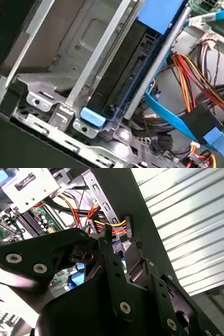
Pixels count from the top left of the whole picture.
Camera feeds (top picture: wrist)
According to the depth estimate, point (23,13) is 0.184m from the camera.
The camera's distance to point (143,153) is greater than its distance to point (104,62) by 0.059m.
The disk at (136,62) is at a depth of 0.199m.
